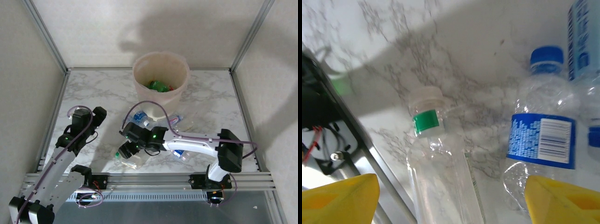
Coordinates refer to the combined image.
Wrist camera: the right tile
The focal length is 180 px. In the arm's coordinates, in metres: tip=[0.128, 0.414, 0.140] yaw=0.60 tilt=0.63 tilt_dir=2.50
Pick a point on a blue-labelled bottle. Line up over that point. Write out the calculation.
Blue-labelled bottle: pixel (542, 140)
Spot straight below the gripper: (476, 161)
Error right in the picture ≈ 0.058 m
Error up in the picture ≈ 0.023 m
Picture right, in the arm's axes = (cos(yaw), sin(yaw)) = (cos(0.60), sin(0.60)) = (0.825, 0.565)
Picture up, in the arm's axes = (-sin(yaw), cos(yaw)) = (-0.565, 0.825)
Move = error right * picture right + error up * picture up = 0.058 * (0.825, 0.565) + 0.023 * (-0.565, 0.825) = (0.035, 0.052) m
Goal = tip + move = (0.128, 0.414) + (0.035, 0.052) = (0.163, 0.466) m
Length of the move = sqrt(0.035^2 + 0.052^2) = 0.063 m
Already lined up (within 0.02 m)? 0.063 >= 0.02, so no
